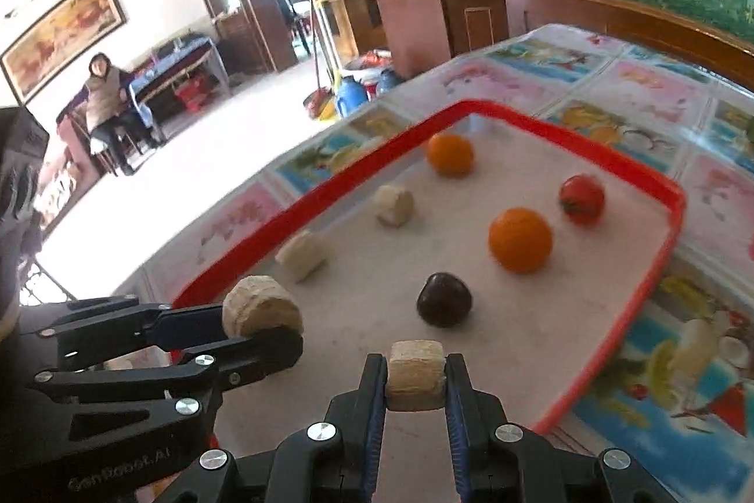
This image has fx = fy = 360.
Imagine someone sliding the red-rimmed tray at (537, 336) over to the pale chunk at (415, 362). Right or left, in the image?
left
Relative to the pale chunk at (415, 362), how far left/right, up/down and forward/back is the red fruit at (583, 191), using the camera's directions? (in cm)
10.0 cm right, 7.5 cm up, 8.2 cm forward
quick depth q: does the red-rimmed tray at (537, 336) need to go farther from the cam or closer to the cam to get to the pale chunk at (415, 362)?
closer
